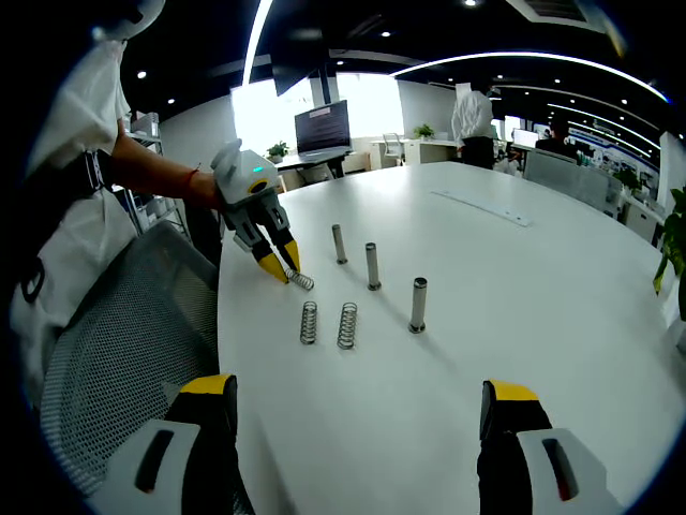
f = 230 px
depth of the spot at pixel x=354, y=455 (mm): 125
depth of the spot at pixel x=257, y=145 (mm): 3374
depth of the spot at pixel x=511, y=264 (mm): 278
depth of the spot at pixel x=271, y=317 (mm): 257
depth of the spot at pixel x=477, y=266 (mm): 287
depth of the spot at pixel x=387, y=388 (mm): 169
